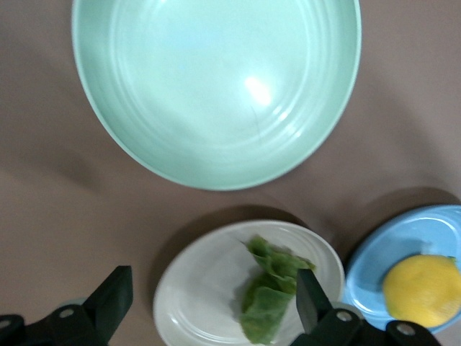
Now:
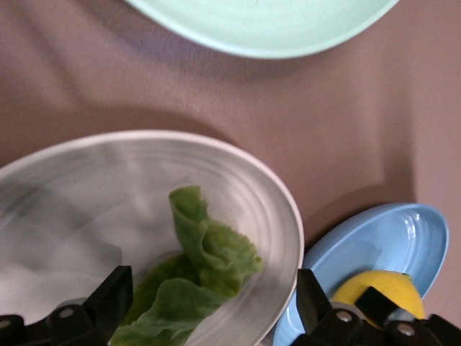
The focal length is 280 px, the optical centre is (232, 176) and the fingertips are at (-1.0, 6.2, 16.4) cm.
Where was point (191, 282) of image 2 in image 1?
[270, 288]
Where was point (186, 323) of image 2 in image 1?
[275, 310]
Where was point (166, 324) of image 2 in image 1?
[265, 311]
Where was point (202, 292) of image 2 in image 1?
[277, 293]
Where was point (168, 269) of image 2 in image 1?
[259, 281]
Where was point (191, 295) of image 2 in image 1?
[272, 295]
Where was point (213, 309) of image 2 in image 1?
[287, 301]
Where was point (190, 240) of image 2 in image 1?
[265, 265]
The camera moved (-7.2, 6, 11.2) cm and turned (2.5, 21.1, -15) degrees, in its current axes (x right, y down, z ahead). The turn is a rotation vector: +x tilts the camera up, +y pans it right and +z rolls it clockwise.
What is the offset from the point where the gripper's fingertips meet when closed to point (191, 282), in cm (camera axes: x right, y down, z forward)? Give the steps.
In image 1: (270, 288)
Lens distortion: small
With the camera's turn undone = (270, 288) rotated by (-2.5, -21.1, 15) degrees = (132, 299)
Parallax in x = 132 - 191 = -59 px
Pixels from centre = 132 - 232 = -100 px
Depth = (focal length * move right - pixels from centre * move ahead) / parallax = (280 * (-7.2) - (-100) * 11.2) / (-59) = (-2016 - (-1120)) / (-59) = -896 / (-59) = 15.2 cm
Right of the camera = (x - centre x) * depth / focal length = (191 - 232) * 15.2 / 280 = -2.2 cm
Down from the camera = (y - centre y) * depth / focal length = (282 - 176) * 15.2 / 280 = 5.8 cm
From the fingertips = (right, down, depth) - fingertips = (-2.2, 5.8, 15.2) - (-1.0, 6.2, 16.4) = (-1.2, -0.4, -1.2) cm
Between the fingers? yes
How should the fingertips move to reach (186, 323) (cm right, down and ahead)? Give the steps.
In image 1: (275, 310)
Lens distortion: small
With the camera's turn undone = (275, 310) rotated by (-2.5, -21.1, 15) degrees = (131, 323)
Parallax in x = 131 - 186 = -55 px
Pixels from centre = 131 - 232 = -101 px
Depth = (focal length * move right - pixels from centre * move ahead) / parallax = (280 * (-7.2) - (-101) * 11.2) / (-55) = (-2016 - (-1131.2)) / (-55) = -884.8 / (-55) = 16.1 cm
Right of the camera = (x - centre x) * depth / focal length = (186 - 232) * 16.1 / 280 = -2.6 cm
Down from the camera = (y - centre y) * depth / focal length = (323 - 176) * 16.1 / 280 = 8.5 cm
From the fingertips = (right, down, depth) - fingertips = (-2.6, 8.5, 16.1) - (-1.0, 6.2, 16.4) = (-1.6, 2.3, -0.3) cm
Between the fingers? no
